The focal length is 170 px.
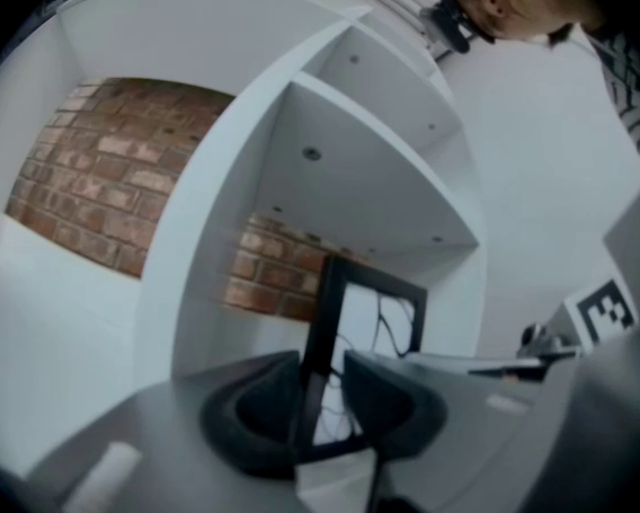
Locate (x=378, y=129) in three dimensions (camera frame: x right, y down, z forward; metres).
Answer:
(0.036, -0.080, 0.090)

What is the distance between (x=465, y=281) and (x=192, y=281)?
0.260 meters

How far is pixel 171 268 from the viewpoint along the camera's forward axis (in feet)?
0.143

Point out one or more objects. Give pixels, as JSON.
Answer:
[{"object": "brick wall", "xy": [95, 171]}]

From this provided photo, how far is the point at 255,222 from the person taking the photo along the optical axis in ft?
1.153

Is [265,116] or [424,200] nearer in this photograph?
[265,116]

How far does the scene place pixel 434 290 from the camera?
0.211m

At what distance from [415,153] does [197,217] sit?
0.458 ft

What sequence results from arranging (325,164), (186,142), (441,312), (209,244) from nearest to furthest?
(209,244) → (325,164) → (441,312) → (186,142)

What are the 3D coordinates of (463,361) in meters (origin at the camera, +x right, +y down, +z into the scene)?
(0.101, 0.072, 0.084)

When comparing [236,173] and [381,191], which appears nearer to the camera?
[236,173]

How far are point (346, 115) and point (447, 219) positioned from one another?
0.451ft

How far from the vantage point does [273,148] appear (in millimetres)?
123

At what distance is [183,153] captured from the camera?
0.945 feet

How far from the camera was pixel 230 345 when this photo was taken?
23.5 centimetres

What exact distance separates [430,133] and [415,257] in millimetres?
254

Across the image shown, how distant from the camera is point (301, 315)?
1.242 feet

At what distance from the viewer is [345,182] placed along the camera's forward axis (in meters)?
0.146
